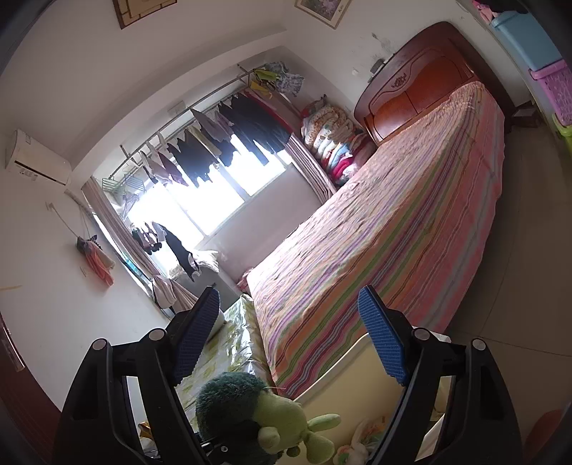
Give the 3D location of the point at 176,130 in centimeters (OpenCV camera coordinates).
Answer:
(-142.1, -134.2, 234.3)

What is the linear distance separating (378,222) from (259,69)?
2820 mm

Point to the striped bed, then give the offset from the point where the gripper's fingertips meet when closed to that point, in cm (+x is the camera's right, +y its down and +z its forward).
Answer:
(393, 229), offset (25.7, -4.9, 36.0)

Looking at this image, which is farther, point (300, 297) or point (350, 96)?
point (350, 96)

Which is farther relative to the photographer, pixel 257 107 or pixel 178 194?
pixel 178 194

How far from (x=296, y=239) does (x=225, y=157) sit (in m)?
1.65

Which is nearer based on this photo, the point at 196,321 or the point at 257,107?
the point at 196,321

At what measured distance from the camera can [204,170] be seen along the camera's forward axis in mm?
2422

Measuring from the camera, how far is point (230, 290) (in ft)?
7.60

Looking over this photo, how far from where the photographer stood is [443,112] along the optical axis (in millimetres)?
1032

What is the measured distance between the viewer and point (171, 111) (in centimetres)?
220.1

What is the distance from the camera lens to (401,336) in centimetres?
7.1

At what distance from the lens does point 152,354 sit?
0.188 ft

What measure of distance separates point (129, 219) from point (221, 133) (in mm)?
1557

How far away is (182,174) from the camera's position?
2503mm

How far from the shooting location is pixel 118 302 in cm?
114.5

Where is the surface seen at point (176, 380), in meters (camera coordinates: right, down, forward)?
(-0.040, 0.052, 0.059)

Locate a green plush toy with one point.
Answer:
(265, 415)

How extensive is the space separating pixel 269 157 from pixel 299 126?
0.71 meters
